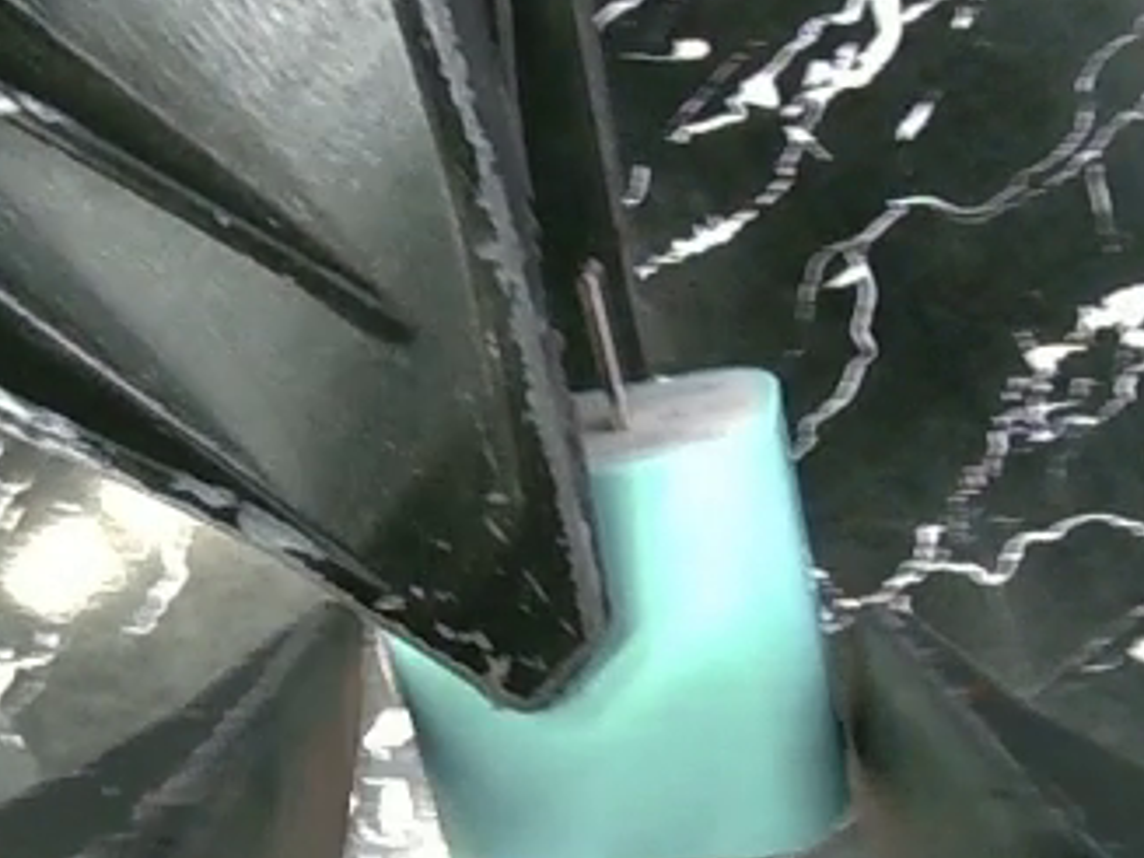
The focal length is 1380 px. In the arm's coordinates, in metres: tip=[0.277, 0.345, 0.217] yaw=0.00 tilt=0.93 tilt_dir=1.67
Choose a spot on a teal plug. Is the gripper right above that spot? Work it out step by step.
Teal plug: at (694, 747)
Going straight down, the gripper lands at: (602, 634)
Error right in the image ≈ 0.012 m
Error up in the image ≈ -0.009 m
Image right, in the arm's axes = (cos(yaw), sin(yaw)) = (cos(0.00), sin(0.00)) = (1.000, 0.000)
Image up, in the arm's axes = (-sin(yaw), cos(yaw)) = (0.000, 1.000)
Move = error right × image right + error up × image up = 0.012 × (1.000, 0.000) + (-0.009) × (0.000, 1.000) = (0.012, -0.009) m
Goal = tip + move = (0.277, 0.345) + (0.012, -0.009) = (0.289, 0.336) m
Length of the move = √(0.012² + (-0.009)²) = 0.015 m
Lined up (within 0.02 m)? 0.015 < 0.02, so yes
